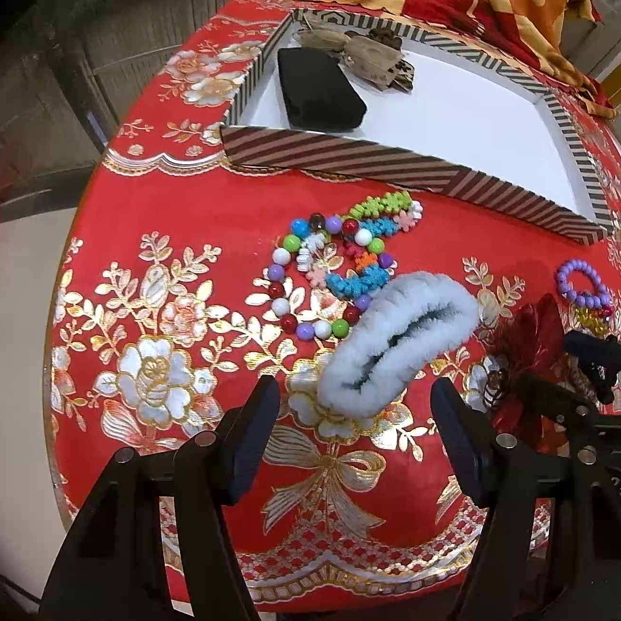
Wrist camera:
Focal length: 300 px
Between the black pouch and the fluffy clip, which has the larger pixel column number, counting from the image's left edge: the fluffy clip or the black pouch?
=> the fluffy clip
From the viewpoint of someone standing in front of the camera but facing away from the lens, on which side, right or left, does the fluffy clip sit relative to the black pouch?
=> right
